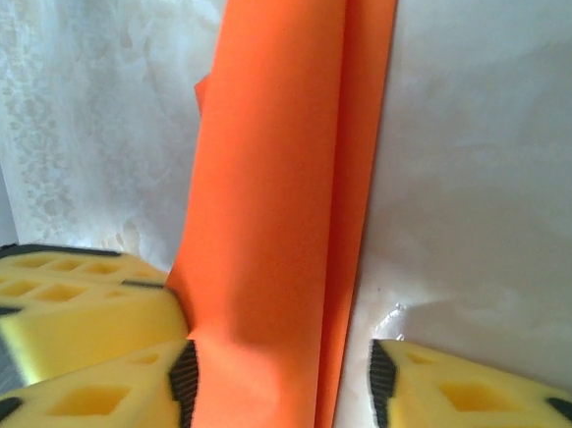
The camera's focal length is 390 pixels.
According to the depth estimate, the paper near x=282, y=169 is 0.088 metres from the camera.
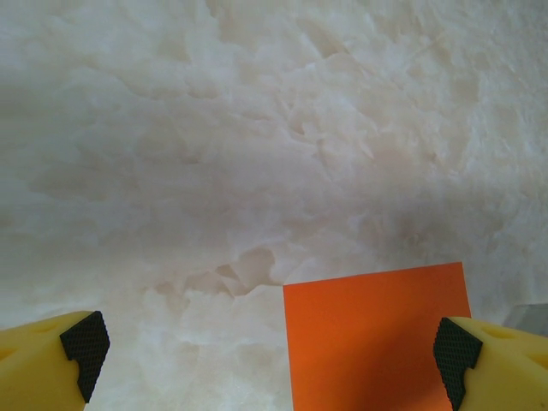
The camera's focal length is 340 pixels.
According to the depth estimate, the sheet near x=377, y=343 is 0.249 metres from the camera.
